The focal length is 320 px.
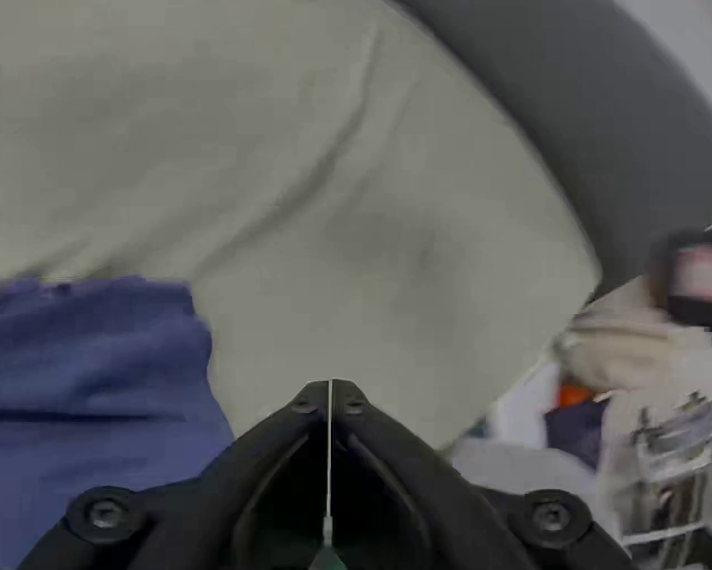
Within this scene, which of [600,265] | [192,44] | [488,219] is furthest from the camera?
[600,265]

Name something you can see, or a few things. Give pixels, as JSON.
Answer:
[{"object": "sheet", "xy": [31, 407]}]

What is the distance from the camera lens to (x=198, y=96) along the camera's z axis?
27.5 cm

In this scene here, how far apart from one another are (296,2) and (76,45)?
0.51 meters

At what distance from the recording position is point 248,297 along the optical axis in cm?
24.0

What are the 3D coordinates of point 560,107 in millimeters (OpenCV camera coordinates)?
(544, -433, 634)

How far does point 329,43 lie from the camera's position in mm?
477

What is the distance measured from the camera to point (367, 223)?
34.0 cm

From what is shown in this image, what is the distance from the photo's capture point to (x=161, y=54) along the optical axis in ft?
0.88

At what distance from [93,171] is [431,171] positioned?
42.5 cm

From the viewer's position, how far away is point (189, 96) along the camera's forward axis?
0.884 feet

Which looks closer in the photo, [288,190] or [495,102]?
[288,190]

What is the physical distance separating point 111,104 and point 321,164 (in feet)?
0.78

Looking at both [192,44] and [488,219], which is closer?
[192,44]

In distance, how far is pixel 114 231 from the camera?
7.54 inches

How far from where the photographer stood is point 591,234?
0.66 metres

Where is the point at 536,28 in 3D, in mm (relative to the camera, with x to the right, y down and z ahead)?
(527, -675, 597)

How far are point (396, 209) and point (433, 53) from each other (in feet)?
2.47
